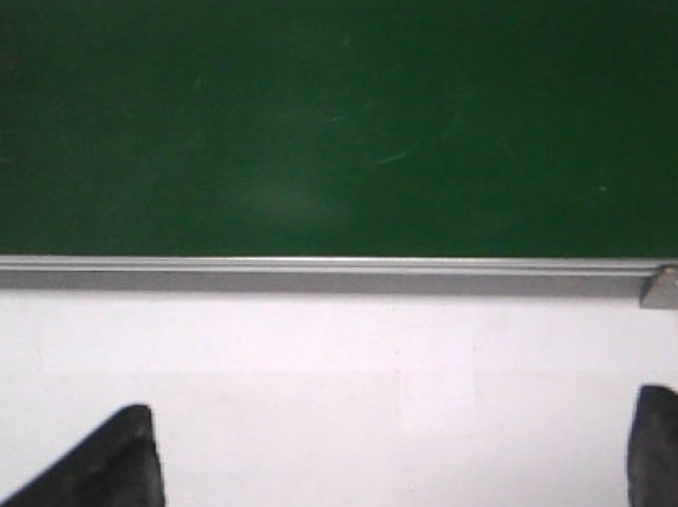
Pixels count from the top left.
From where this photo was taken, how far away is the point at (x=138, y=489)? 4.1 inches
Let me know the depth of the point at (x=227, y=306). 13.6 inches
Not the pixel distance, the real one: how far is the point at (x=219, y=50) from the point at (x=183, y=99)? 0.9 inches
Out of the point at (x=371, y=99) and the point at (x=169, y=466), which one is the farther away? the point at (x=169, y=466)
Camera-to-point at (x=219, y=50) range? 11.4 inches
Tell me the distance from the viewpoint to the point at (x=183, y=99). 11.4 inches
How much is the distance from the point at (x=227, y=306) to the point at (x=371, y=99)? 4.7 inches
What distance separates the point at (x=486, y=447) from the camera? 12.2 inches
